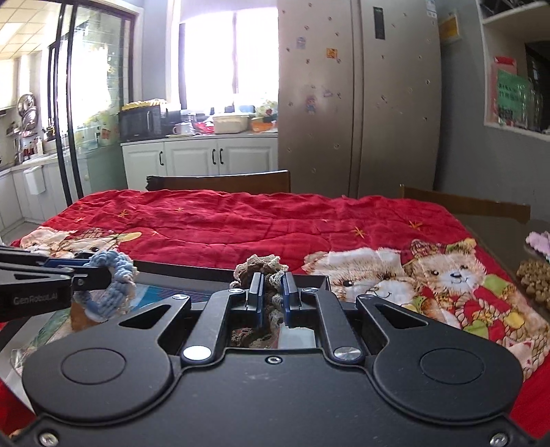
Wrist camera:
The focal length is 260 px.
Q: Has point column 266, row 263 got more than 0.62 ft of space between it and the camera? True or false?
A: false
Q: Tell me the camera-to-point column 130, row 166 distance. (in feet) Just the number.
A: 6.2
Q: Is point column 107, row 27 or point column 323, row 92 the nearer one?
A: point column 323, row 92
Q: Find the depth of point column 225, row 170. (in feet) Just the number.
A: 5.9
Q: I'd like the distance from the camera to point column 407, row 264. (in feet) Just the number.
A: 1.0
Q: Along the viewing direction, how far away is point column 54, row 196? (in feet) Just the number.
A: 6.3
